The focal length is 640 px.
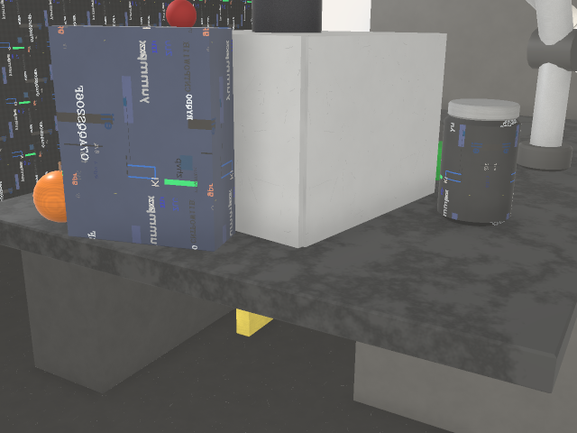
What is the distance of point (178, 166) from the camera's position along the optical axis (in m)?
0.596

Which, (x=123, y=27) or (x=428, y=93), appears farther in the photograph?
(x=428, y=93)

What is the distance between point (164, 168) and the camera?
23.62 inches

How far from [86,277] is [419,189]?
1.373 metres

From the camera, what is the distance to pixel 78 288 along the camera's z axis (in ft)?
6.372

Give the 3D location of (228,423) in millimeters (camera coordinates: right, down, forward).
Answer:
(-177, 610, 1877)

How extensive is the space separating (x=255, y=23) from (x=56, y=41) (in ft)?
0.811

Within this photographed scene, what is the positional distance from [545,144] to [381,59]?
41.2cm

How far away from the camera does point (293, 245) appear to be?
2.055 ft

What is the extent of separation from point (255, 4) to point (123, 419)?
1495mm

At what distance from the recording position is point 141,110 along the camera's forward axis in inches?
23.20

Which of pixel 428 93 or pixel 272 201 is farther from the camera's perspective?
pixel 428 93

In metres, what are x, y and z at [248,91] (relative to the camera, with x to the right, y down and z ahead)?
(-0.039, -0.121, 0.619)

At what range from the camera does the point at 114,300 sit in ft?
6.537

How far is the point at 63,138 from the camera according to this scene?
2.035 ft

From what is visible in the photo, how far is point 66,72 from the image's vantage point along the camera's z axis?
0.599m

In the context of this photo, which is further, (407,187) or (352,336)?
(407,187)
